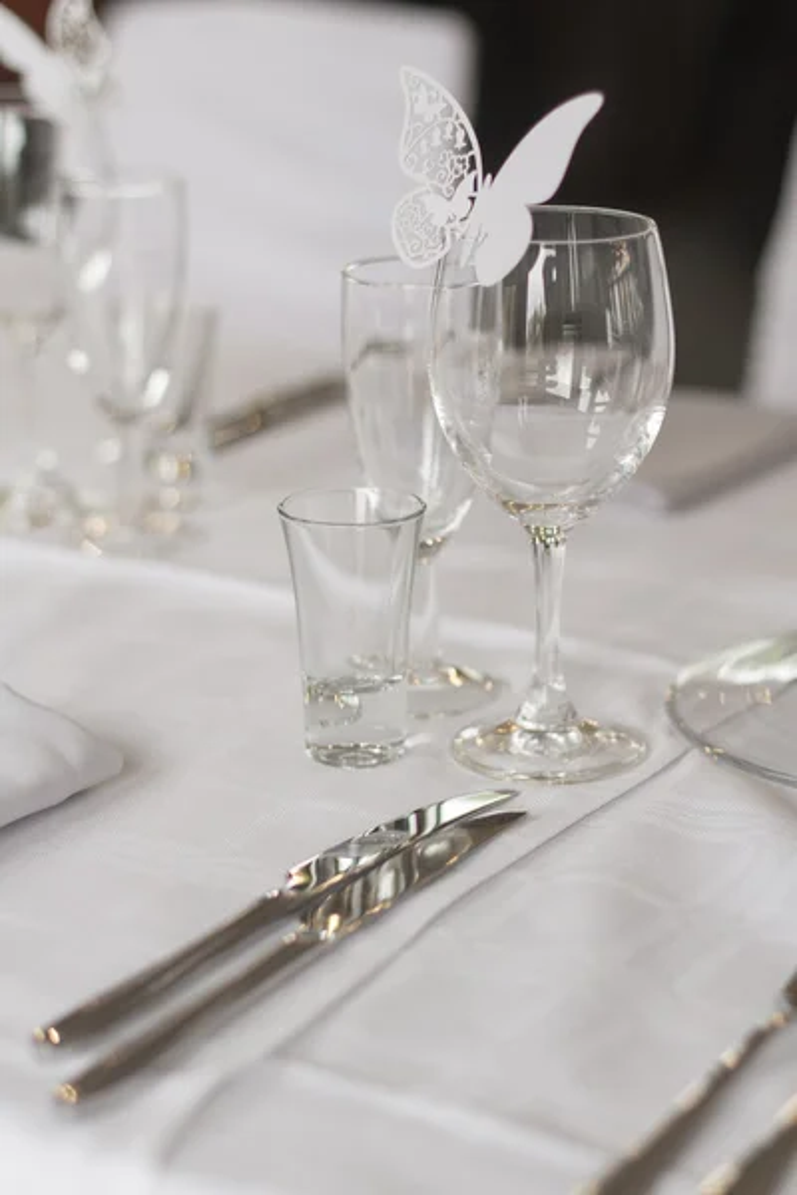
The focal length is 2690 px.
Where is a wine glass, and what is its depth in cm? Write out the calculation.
Pixel: (554, 435)
Edge pixels: (538, 777), (562, 208)
Apparent size = sqrt((562 - 538)^2 + (777 - 208)^2) = 570 px
Physical size: about 18.3 cm
Depth = focal length * physical size / apparent size = 2690 * 18.3 / 570 = 86.4 cm
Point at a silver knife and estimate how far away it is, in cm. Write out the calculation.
Pixel: (265, 913)
Edge pixels: (34, 1040), (513, 789)
Apparent size = sqrt((513 - 34)^2 + (1040 - 789)^2) = 541 px
Physical size: about 15.9 cm
Depth = focal length * physical size / apparent size = 2690 * 15.9 / 541 = 79.1 cm
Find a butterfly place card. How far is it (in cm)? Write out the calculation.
Pixel: (467, 184)
Edge pixels: (393, 236), (600, 94)
Apparent size = sqrt((600 - 393)^2 + (236 - 94)^2) = 251 px
Physical size: about 8.1 cm
Depth = focal length * physical size / apparent size = 2690 * 8.1 / 251 = 86.8 cm
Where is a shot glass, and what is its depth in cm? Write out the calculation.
Pixel: (353, 618)
Edge pixels: (351, 490), (355, 767)
Apparent size = sqrt((355 - 351)^2 + (767 - 490)^2) = 277 px
Physical size: about 9.3 cm
Depth = focal length * physical size / apparent size = 2690 * 9.3 / 277 = 90.3 cm
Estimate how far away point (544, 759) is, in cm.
91.0
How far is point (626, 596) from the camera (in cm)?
109.7
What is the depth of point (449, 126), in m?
0.881
